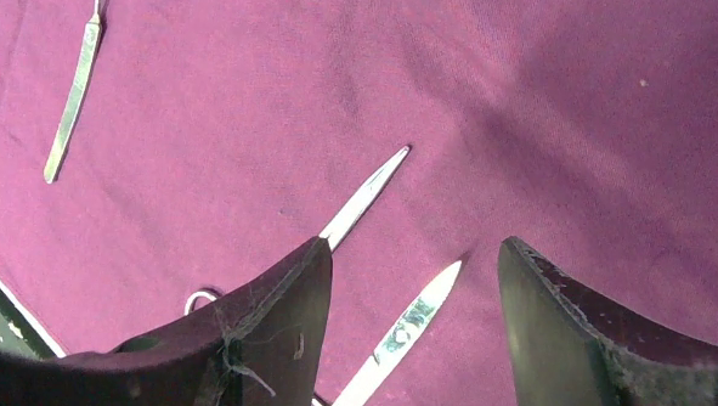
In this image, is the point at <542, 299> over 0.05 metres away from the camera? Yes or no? yes
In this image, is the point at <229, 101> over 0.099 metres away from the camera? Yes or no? yes
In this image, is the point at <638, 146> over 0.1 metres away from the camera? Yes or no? yes
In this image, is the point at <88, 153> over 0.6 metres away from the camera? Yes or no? no
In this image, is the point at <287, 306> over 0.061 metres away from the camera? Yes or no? yes
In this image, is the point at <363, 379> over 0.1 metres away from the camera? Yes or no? yes
